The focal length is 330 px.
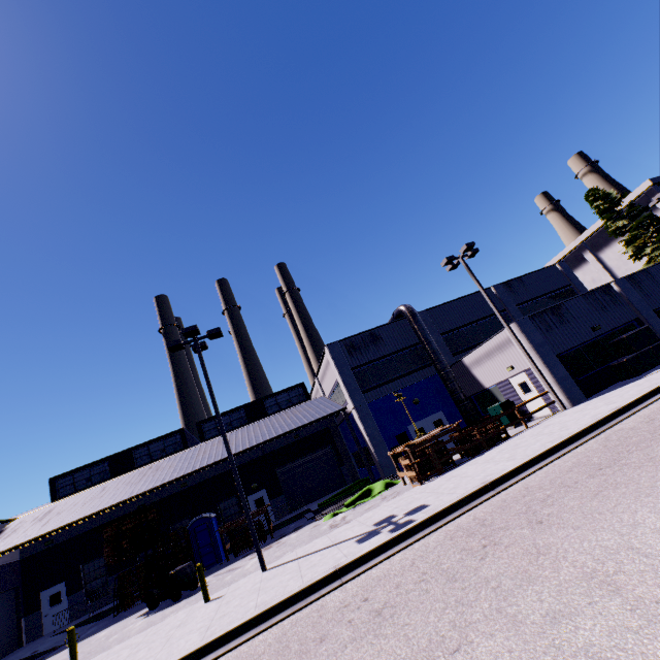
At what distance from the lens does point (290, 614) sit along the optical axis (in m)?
7.67

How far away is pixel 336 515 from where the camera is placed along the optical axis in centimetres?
1752

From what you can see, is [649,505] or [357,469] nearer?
[649,505]

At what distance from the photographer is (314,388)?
35.4 metres

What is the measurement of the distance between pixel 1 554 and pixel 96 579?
7.25 m

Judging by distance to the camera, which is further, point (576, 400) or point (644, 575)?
point (576, 400)

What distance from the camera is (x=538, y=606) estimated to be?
4.28 meters

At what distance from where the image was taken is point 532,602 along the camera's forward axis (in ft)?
14.5

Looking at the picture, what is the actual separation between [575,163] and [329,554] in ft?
212

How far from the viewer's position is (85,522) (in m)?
24.2

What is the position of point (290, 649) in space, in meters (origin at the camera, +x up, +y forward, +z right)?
(-5.96, 6.16, -0.74)

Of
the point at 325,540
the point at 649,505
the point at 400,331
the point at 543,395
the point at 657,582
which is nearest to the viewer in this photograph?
the point at 657,582

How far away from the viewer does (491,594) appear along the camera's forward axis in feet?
16.4

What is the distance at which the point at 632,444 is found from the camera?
27.5 ft

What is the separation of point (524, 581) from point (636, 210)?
113ft

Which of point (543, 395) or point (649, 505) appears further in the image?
point (543, 395)

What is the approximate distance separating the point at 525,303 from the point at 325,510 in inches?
934

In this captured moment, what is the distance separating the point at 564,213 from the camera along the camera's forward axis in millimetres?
55719

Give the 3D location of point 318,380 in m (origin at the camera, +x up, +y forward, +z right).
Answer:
(-4.79, 31.62, -1.14)

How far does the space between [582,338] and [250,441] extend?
21.6 metres

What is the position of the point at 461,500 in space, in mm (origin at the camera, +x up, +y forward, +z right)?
(-4958, 9586, 3819)

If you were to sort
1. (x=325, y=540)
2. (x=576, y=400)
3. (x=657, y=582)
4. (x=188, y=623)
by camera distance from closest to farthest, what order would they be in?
1. (x=657, y=582)
2. (x=188, y=623)
3. (x=325, y=540)
4. (x=576, y=400)

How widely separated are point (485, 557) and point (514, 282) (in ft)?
94.1
